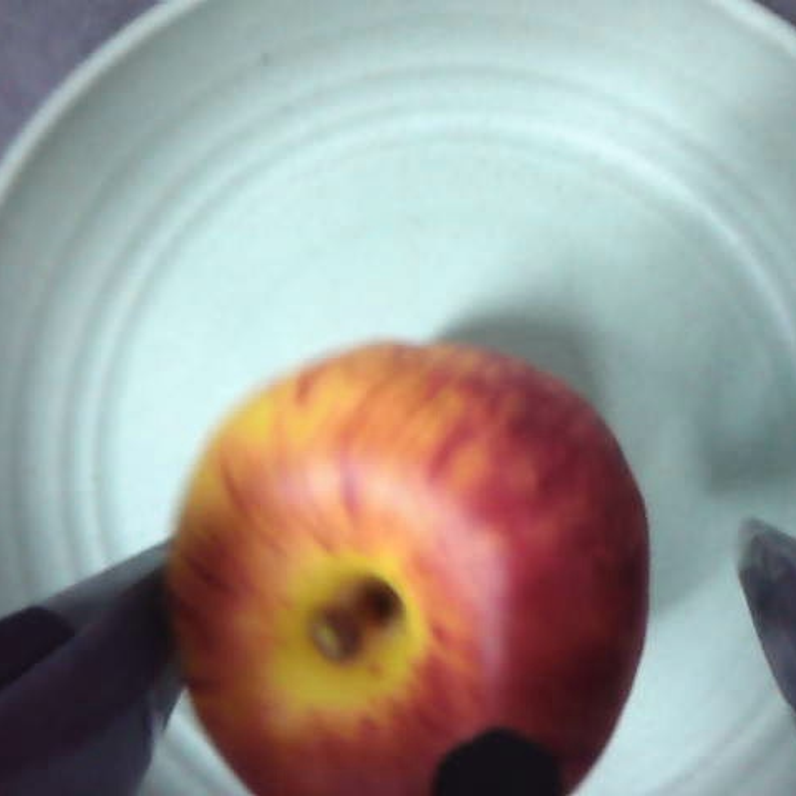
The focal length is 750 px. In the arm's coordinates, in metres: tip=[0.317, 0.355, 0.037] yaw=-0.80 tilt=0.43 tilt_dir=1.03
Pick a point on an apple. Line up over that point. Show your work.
Apple: at (415, 566)
Going straight down, the gripper lands at: (485, 540)
Gap right in the picture: about -0.003 m
Gap up in the picture: about 0.004 m
Picture right, in the arm's axes = (cos(yaw), sin(yaw)) = (cos(-0.80), sin(-0.80)) = (0.697, -0.717)
Picture up, in the arm's axes = (-sin(yaw), cos(yaw)) = (0.717, 0.697)
Move = gap right * picture right + gap up * picture up = -0.003 * (0.697, -0.717) + 0.004 * (0.717, 0.697) = (0.001, 0.005) m
Goal = tip + move = (0.317, 0.355) + (0.001, 0.005) = (0.318, 0.360) m
Length of the move = sqrt(0.001^2 + 0.005^2) = 0.005 m
Lined up before moving (within 0.02 m)? 0.005 < 0.02, so yes
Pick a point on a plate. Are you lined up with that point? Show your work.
Plate: at (441, 166)
Going straight down, the gripper lands at: (485, 540)
Gap right in the picture: about -0.011 m
Gap up in the picture: about 0.072 m
Picture right, in the arm's axes = (cos(yaw), sin(yaw)) = (cos(-0.80), sin(-0.80)) = (0.697, -0.717)
Picture up, in the arm's axes = (-sin(yaw), cos(yaw)) = (0.717, 0.697)
Move = gap right * picture right + gap up * picture up = -0.011 * (0.697, -0.717) + 0.072 * (0.717, 0.697) = (0.044, 0.058) m
Goal = tip + move = (0.317, 0.355) + (0.044, 0.058) = (0.361, 0.413) m
Length of the move = sqrt(0.044^2 + 0.058^2) = 0.073 m
Lined up (within 0.02 m)? 0.073 >= 0.02, so no
